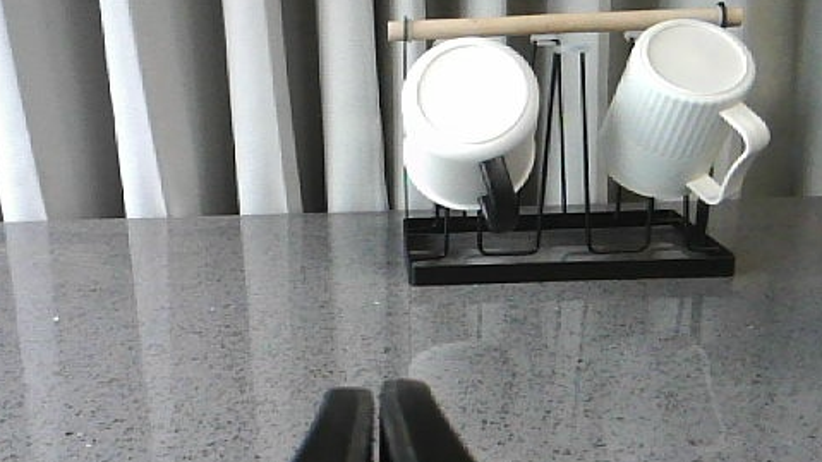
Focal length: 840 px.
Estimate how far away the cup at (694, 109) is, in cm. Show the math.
Actual size ≈ 11.6 cm
Edges: (660, 198), (725, 32)
Size in pixels = sqrt((725 - 660)^2 + (198 - 32)^2) = 178 px
Depth = focal length * actual size / size in pixels = 840 * 11.6 / 178 = 54.7 cm
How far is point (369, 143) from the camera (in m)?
0.77
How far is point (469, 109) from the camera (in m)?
0.52
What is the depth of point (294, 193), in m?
0.79
